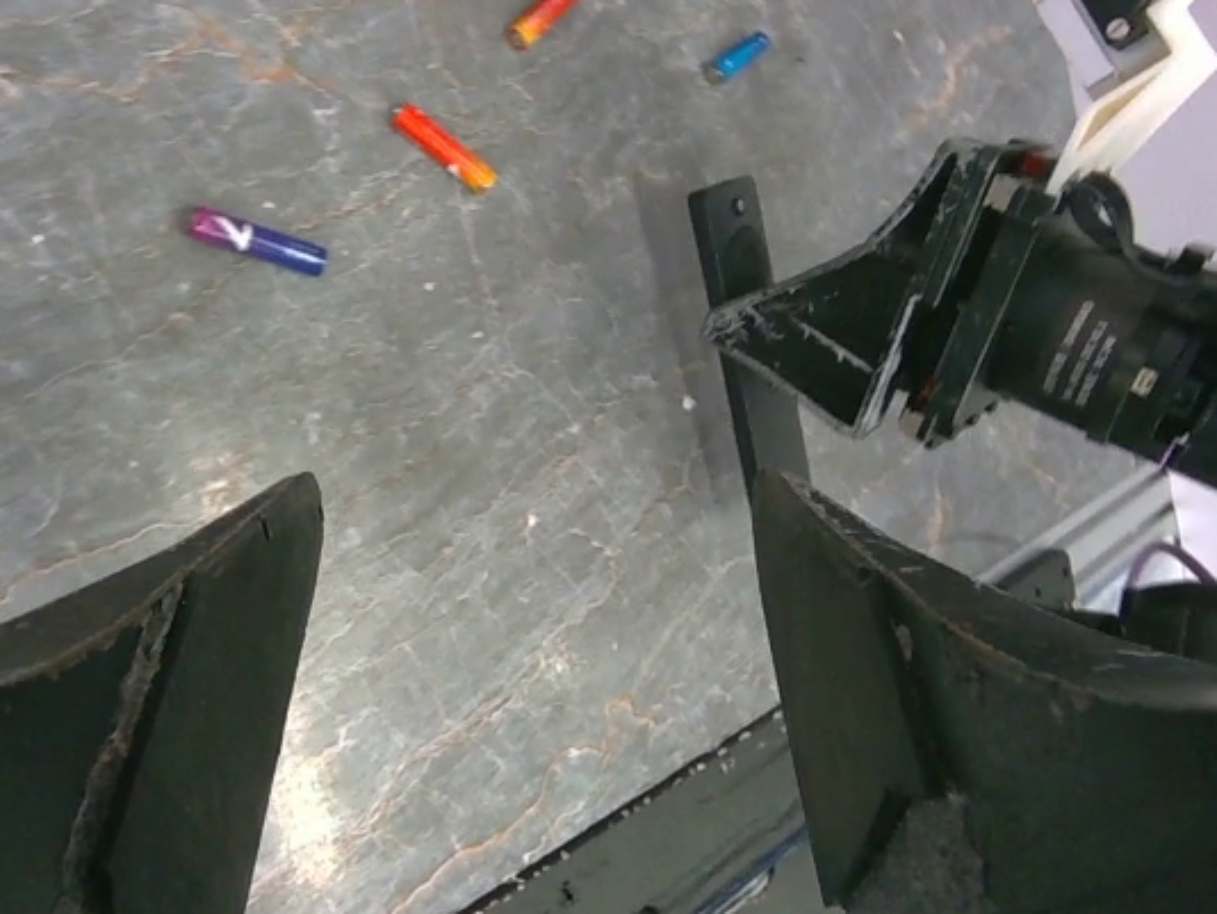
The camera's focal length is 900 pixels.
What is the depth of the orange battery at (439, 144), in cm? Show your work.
Physical size ≈ 4.2 cm
Opposite edges: (397, 109), (488, 185)
Size in the image = √((488 − 397)² + (185 − 109)²) = 119 px
Distance from the camera = focal length × physical size ÷ size in the image = 900 × 4.2 ÷ 119 = 31.8 cm
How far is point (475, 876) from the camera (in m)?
0.317
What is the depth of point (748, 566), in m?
0.414
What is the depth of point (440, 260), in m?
0.328
